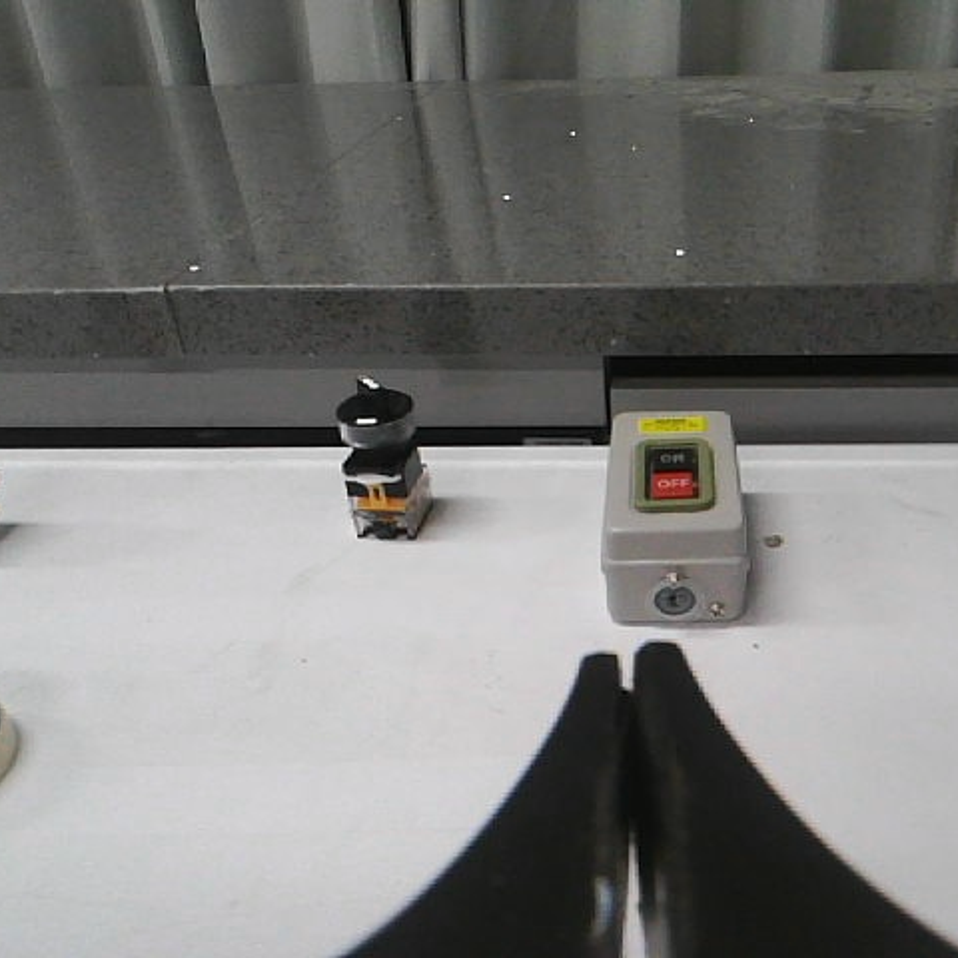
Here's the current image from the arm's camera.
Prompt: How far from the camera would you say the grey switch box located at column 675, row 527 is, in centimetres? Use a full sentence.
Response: Seen from the camera, the grey switch box located at column 675, row 527 lies at a depth of 38.3 centimetres.

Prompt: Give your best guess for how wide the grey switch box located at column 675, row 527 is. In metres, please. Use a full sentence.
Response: The true width of the grey switch box located at column 675, row 527 is 0.055 metres.

